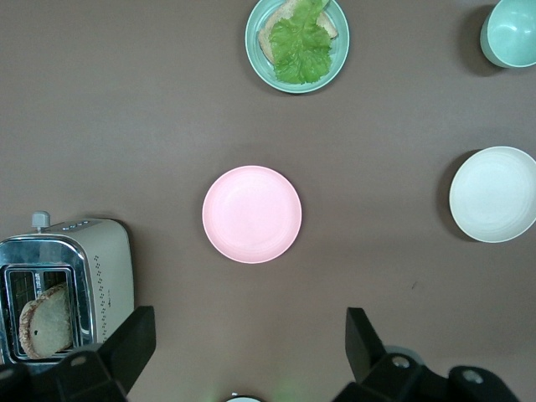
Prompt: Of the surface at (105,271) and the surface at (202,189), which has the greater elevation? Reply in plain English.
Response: The surface at (105,271) is higher.

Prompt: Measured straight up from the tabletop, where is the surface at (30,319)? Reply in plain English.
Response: Its height is 211 millimetres.

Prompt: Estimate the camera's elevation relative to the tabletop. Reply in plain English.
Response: The camera is at 670 millimetres.

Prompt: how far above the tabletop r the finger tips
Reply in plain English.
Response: The drop is 514 millimetres.

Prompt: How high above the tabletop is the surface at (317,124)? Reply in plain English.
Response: It's 0 millimetres up.

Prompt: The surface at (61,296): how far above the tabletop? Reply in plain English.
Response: Its height is 165 millimetres.

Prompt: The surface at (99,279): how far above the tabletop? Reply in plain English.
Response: It's 139 millimetres up.

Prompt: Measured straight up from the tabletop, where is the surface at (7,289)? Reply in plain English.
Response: Its height is 168 millimetres.

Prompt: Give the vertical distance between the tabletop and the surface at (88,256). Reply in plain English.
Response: It's 156 millimetres up.

